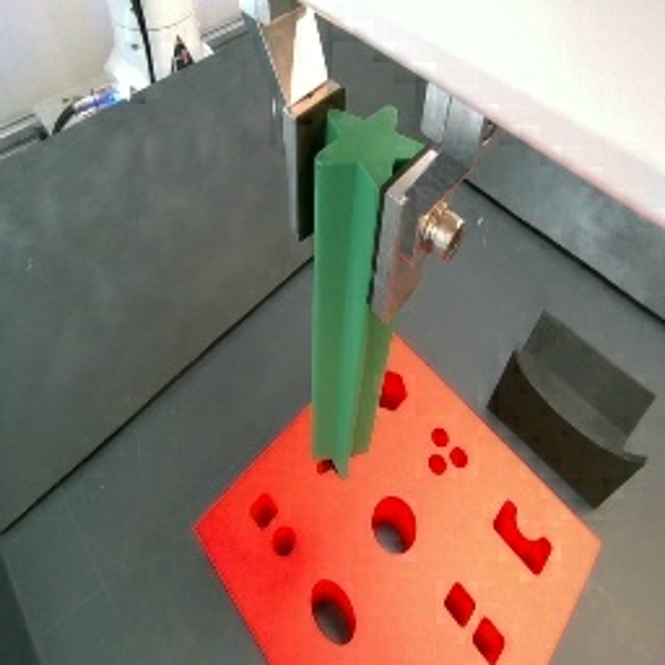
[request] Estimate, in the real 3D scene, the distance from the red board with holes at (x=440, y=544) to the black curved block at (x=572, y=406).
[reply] 21.5 cm.
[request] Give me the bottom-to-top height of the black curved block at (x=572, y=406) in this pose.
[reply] 6.4 cm.
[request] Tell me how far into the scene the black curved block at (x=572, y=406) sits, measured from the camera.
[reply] 42.6 cm.
